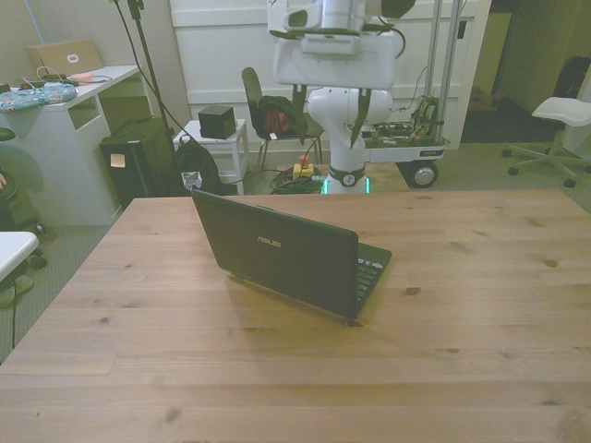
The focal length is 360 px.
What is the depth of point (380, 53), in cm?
54.9
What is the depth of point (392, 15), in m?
0.620
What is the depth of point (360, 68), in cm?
55.9
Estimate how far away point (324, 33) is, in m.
0.552
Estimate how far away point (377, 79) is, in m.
0.558
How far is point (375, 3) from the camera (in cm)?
60.0
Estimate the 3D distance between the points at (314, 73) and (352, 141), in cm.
12.5
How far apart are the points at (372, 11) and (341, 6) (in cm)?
13.1
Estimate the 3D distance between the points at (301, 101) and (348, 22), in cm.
13.5
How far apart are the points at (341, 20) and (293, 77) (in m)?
0.110
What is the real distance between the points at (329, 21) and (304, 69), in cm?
7.9
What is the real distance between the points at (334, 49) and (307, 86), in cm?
6.9
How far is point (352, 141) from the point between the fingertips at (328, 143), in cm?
4.4
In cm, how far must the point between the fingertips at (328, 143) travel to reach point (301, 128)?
5.3
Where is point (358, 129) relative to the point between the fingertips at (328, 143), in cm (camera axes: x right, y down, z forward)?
4.8, -1.7, -2.9
